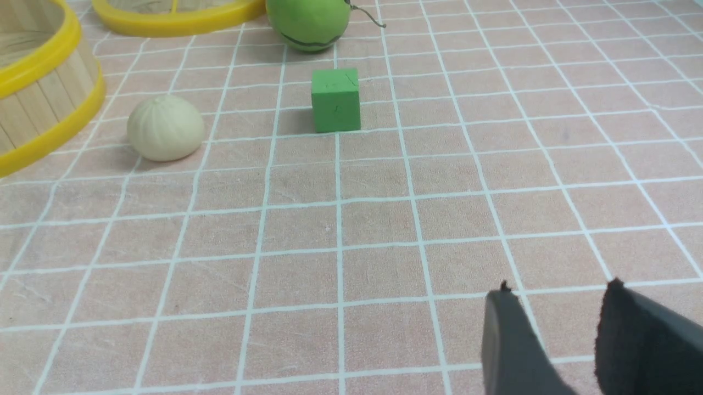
**Question:** green striped ball fruit visible? (Y/N)
**Answer:** Y

**Question:** Is pixel column 195, row 365 nearer to the camera than pixel column 44, row 50, or the other way round?
**Answer:** pixel column 195, row 365

**Question:** Is pixel column 435, row 244 nearer to the point the photo was taken from than pixel column 305, row 152? (Y/N)
**Answer:** Y

